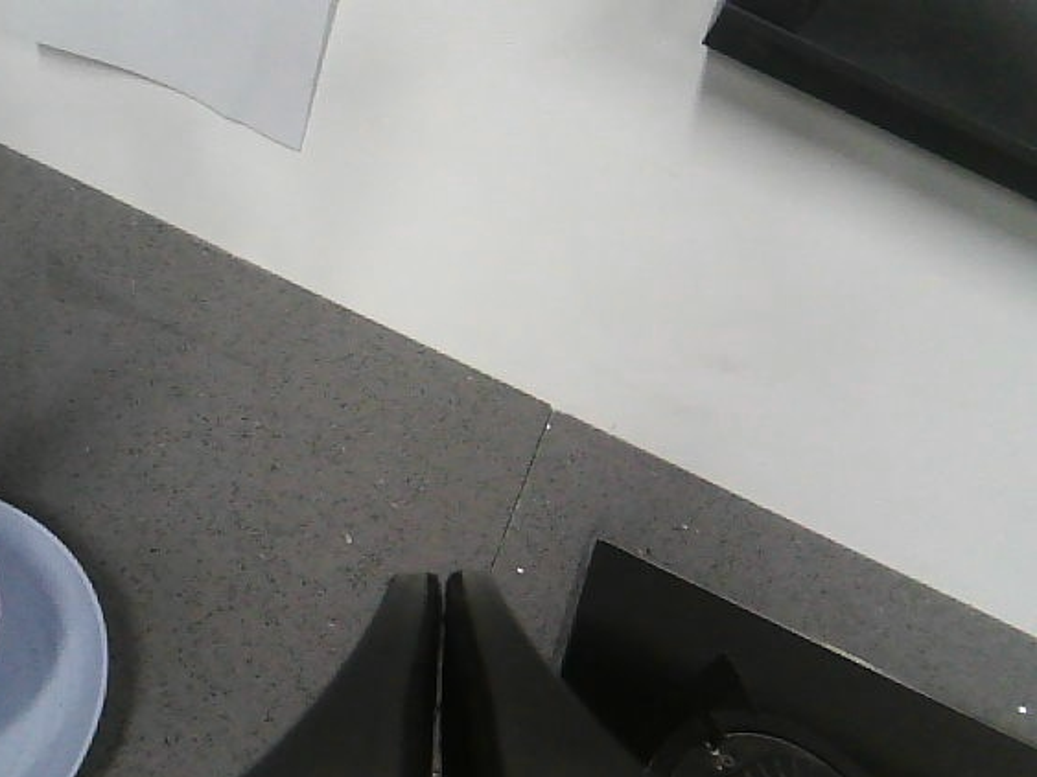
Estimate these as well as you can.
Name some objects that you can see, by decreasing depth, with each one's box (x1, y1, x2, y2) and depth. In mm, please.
1. white paper sheet: [9, 0, 335, 149], 572 mm
2. black range hood: [705, 0, 1037, 199], 400 mm

